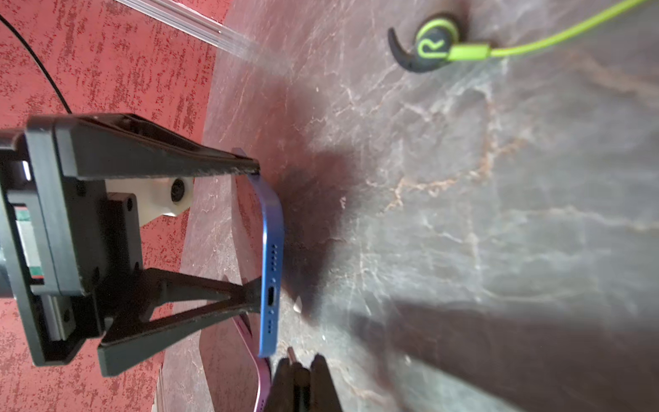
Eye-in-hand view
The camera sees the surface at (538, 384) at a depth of 7 cm.
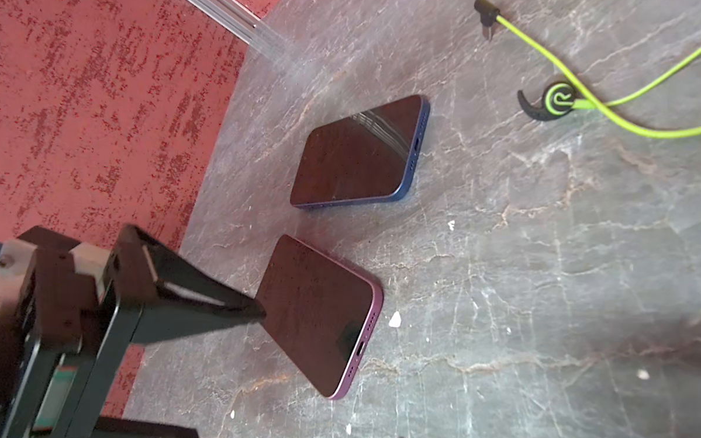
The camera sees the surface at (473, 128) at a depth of 22 cm.
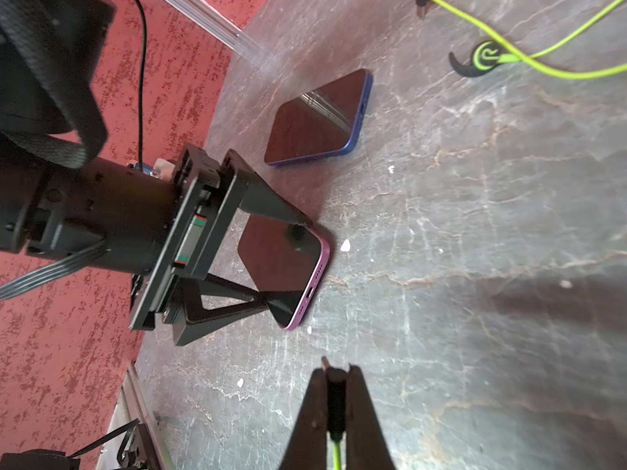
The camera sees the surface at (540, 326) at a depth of 11 cm.
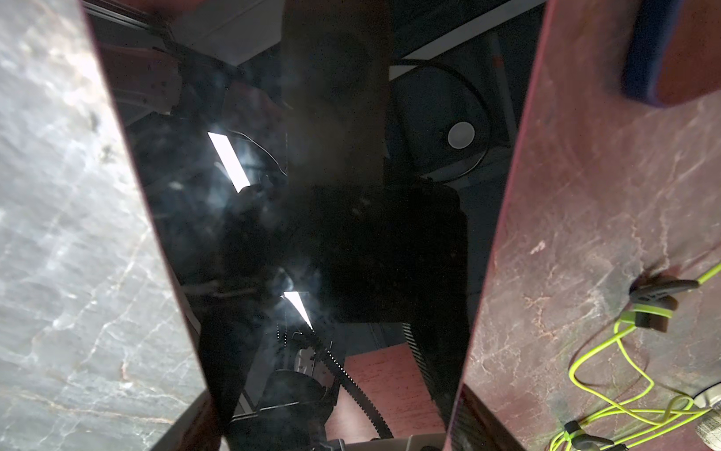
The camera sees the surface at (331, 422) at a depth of 9 cm.
